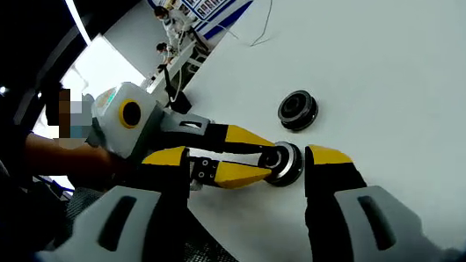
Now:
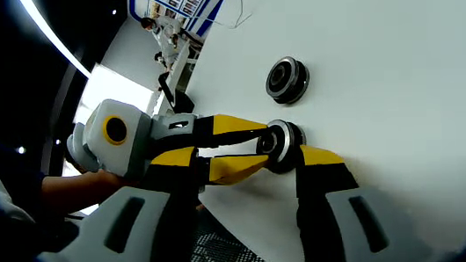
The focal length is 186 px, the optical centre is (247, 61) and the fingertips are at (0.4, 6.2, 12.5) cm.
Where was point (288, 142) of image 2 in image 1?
[291, 162]
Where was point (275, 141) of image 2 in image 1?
[279, 160]
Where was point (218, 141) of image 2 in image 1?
[225, 148]
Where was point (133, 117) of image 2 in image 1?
[148, 105]
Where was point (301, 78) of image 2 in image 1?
[311, 112]
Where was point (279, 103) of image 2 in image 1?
[286, 127]
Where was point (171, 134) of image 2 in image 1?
[181, 131]
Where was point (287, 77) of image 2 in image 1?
[300, 108]
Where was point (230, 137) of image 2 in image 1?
[239, 147]
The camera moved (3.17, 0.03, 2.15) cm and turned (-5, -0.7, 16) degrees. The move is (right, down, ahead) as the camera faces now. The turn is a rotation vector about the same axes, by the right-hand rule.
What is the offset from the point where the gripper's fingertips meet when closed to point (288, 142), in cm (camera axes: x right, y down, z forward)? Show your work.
Same point in image 1: (291, 162)
Lens distortion: too large to triangulate
Depth ≈ 12.5 cm
Right of the camera ≈ 3.0 cm
Down from the camera ≈ 5.9 cm
From the fingertips = (right, down, depth) - fingertips = (3.0, 5.9, 12.5) - (0.4, 6.2, 12.5) = (2.6, -0.3, 0.0) cm
Between the fingers? maybe
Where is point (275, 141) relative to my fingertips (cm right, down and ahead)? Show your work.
Same point in image 1: (279, 160)
Lens distortion: too large to triangulate
Depth ≈ 13.1 cm
Right of the camera ≈ 2.2 cm
Down from the camera ≈ 6.1 cm
From the fingertips = (right, down, depth) - fingertips = (2.2, 6.1, 13.1) - (0.4, 6.2, 12.5) = (1.8, -0.1, 0.6) cm
Between the fingers? maybe
